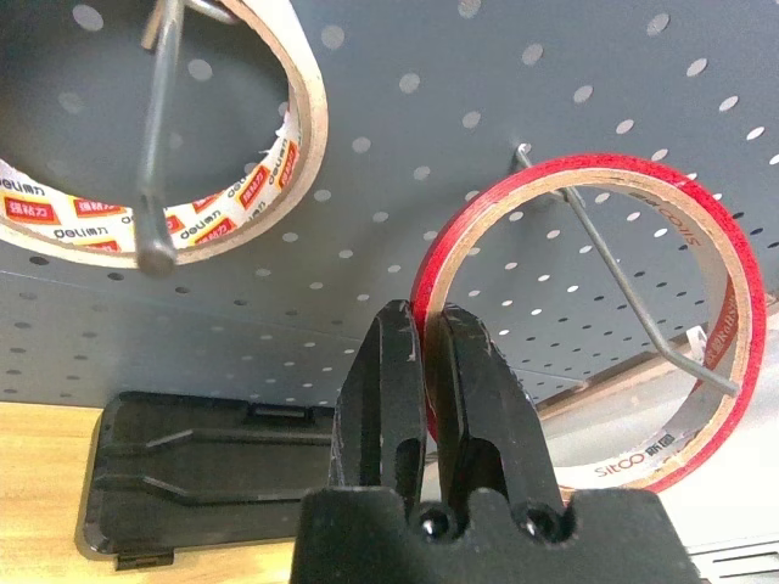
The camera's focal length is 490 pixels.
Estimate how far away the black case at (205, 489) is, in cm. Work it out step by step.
Physical size ≈ 7.6 cm
Endpoints: (201, 545), (214, 399)
Apparent size = sqrt((214 - 201)^2 + (545 - 399)^2) = 147 px
Depth = focal length * physical size / apparent size = 490 * 7.6 / 147 = 25.3 cm
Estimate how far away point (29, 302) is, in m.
0.19
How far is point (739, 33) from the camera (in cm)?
14.5
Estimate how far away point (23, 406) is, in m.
0.26
